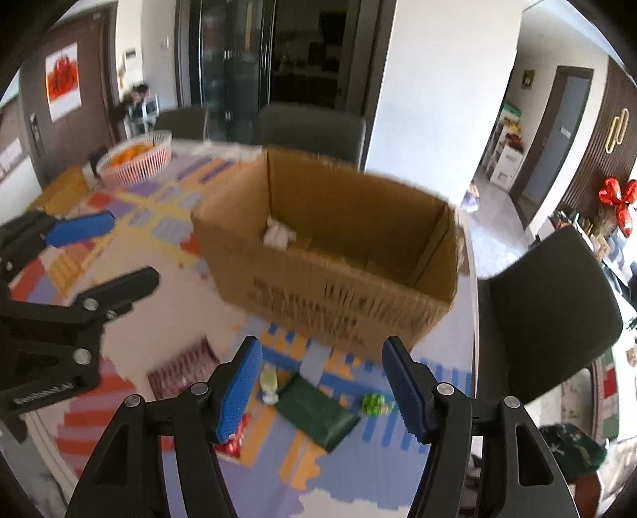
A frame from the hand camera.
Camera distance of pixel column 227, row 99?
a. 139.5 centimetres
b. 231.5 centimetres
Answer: a
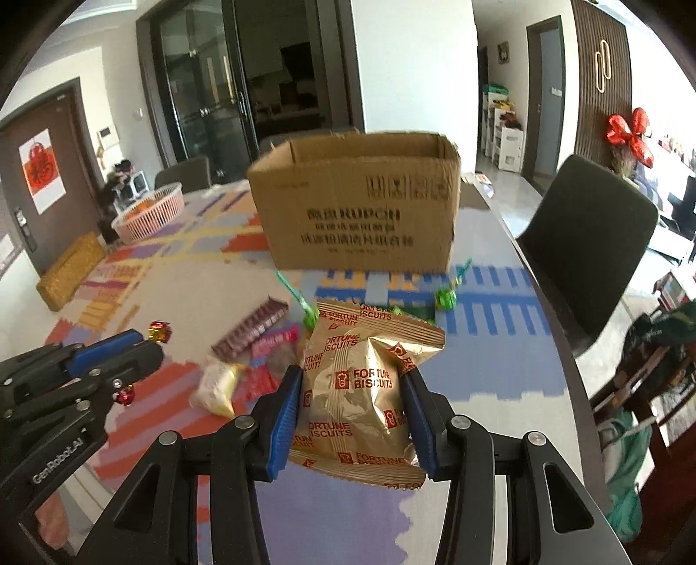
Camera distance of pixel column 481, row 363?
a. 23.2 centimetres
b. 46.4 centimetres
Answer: a
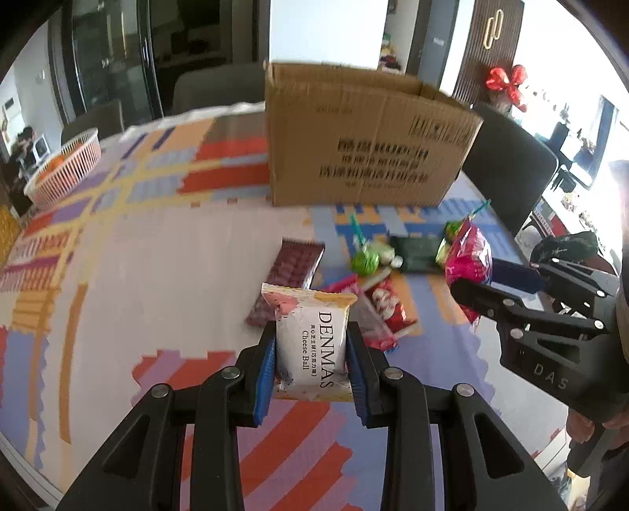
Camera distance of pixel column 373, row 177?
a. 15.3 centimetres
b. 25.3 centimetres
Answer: b
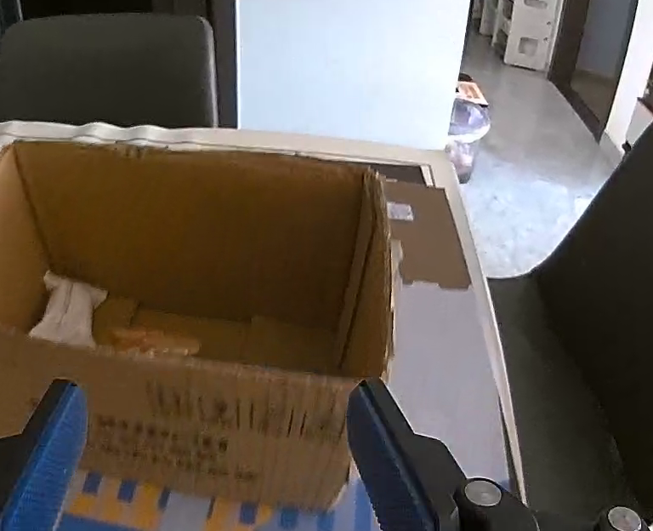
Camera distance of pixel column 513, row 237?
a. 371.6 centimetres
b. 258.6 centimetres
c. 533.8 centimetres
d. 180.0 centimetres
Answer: d
